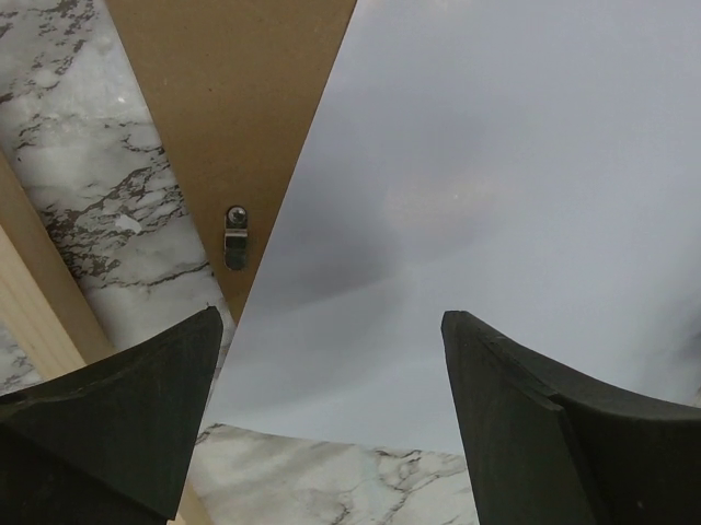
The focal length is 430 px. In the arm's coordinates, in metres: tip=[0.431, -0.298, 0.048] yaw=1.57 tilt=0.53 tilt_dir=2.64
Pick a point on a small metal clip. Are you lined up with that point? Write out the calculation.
Small metal clip: at (237, 216)
Spot straight below the gripper: (320, 290)
Error right in the picture ≈ -0.029 m
Error up in the picture ≈ 0.034 m
Picture right, in the arm's axes = (cos(yaw), sin(yaw)) = (cos(1.57), sin(1.57)) = (0.001, 1.000)
Picture up, in the arm's axes = (-sin(yaw), cos(yaw)) = (-1.000, 0.001)
Move = error right × picture right + error up × picture up = -0.029 × (0.001, 1.000) + 0.034 × (-1.000, 0.001) = (-0.034, -0.029) m
Goal = tip + move = (0.431, -0.298) + (-0.034, -0.029) = (0.397, -0.327) m
Length of the move = √((-0.034)² + (-0.029)²) = 0.045 m
Lined up (within 0.02 m)? 0.045 ≥ 0.02, so no
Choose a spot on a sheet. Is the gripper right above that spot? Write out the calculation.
Sheet: at (500, 164)
Spot straight below the gripper: (320, 290)
Error right in the picture ≈ 0.072 m
Error up in the picture ≈ 0.046 m
Picture right, in the arm's axes = (cos(yaw), sin(yaw)) = (cos(1.57), sin(1.57)) = (0.001, 1.000)
Picture up, in the arm's axes = (-sin(yaw), cos(yaw)) = (-1.000, 0.001)
Move = error right × picture right + error up × picture up = 0.072 × (0.001, 1.000) + 0.046 × (-1.000, 0.001) = (-0.046, 0.072) m
Goal = tip + move = (0.431, -0.298) + (-0.046, 0.072) = (0.385, -0.226) m
Length of the move = √((-0.046)² + 0.072²) = 0.085 m
Lined up (within 0.02 m)? 0.085 ≥ 0.02, so no
